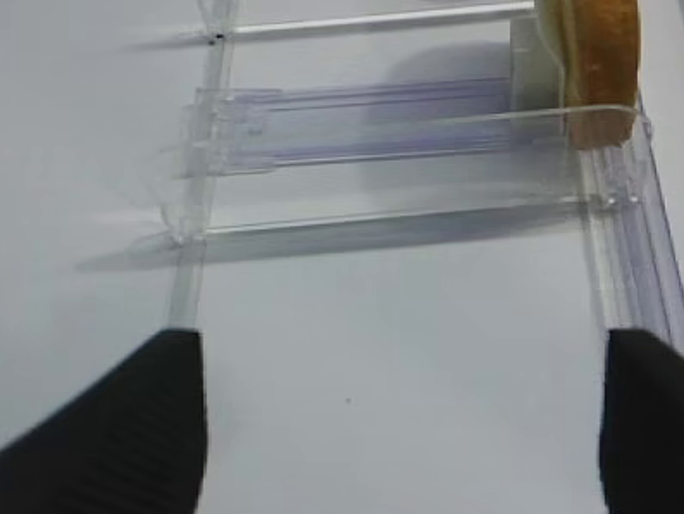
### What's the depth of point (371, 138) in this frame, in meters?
Estimated at 0.385 meters.

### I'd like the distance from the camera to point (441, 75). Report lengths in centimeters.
That's 39.6 centimeters.

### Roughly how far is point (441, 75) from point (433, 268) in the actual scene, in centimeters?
Looks like 10.5 centimeters.

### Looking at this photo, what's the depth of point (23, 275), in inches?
Point (23, 275) sits about 15.3 inches away.

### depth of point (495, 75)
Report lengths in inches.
About 15.4 inches.

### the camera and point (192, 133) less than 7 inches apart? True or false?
False

